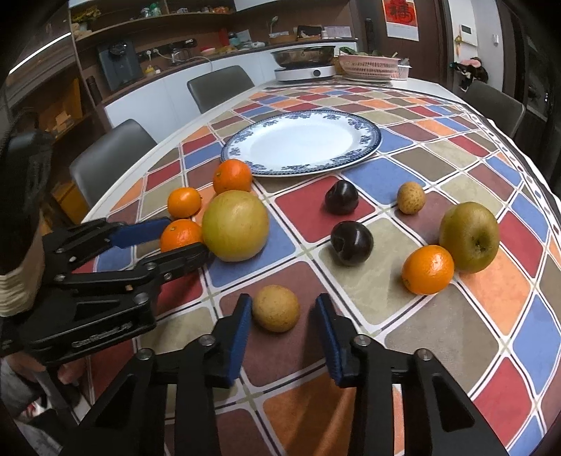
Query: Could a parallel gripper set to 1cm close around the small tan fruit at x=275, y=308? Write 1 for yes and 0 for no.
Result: 0
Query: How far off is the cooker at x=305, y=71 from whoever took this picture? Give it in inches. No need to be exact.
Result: ~23in.
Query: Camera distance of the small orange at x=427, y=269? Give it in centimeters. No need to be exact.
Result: ~10cm.
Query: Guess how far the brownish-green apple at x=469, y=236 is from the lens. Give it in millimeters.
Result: ~95mm.
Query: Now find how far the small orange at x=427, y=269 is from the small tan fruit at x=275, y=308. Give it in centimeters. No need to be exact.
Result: ~9cm.
